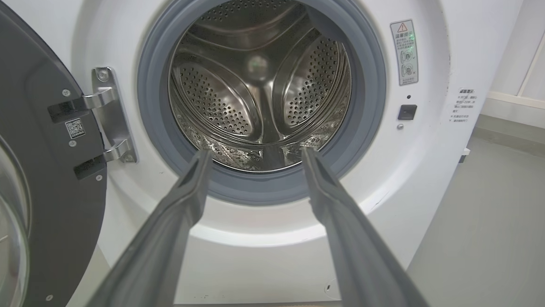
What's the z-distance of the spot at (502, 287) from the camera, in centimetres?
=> 59.6 centimetres
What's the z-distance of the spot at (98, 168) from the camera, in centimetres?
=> 29.0 centimetres
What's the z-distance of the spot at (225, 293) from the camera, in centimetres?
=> 51.4 centimetres
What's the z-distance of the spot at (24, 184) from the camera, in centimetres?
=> 22.0 centimetres
